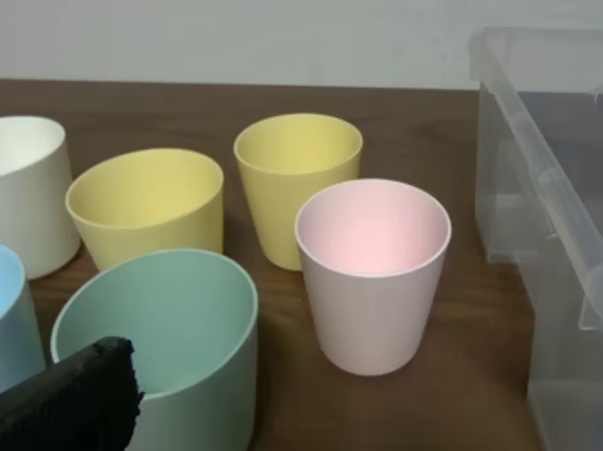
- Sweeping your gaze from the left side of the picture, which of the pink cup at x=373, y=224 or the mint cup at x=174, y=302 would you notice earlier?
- the mint cup
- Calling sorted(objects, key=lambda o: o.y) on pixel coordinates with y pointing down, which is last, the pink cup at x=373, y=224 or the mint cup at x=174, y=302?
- the mint cup
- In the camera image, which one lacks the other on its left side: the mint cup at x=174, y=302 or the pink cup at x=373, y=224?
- the mint cup
